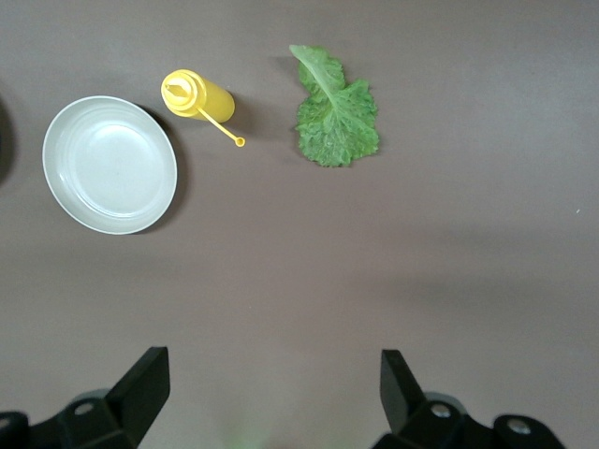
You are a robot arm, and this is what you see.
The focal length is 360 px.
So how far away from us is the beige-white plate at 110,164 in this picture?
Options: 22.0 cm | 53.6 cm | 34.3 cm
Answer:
53.6 cm
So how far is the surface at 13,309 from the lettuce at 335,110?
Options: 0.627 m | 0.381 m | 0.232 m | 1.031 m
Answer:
0.627 m
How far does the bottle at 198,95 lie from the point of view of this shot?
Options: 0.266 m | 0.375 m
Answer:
0.375 m
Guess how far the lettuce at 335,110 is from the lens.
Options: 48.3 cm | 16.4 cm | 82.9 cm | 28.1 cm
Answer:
48.3 cm
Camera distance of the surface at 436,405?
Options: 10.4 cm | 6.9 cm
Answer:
10.4 cm
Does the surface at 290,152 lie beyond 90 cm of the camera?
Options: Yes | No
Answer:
No
